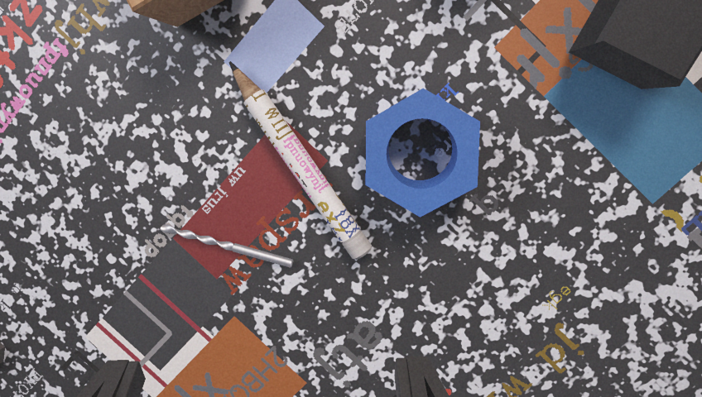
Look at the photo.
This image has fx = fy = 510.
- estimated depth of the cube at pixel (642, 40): 15 centimetres.
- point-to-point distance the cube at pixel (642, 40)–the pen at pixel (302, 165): 12 centimetres.
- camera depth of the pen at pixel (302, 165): 19 centimetres.
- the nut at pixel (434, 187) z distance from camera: 18 centimetres.
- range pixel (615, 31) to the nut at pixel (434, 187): 7 centimetres.
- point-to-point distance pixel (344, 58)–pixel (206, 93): 6 centimetres.
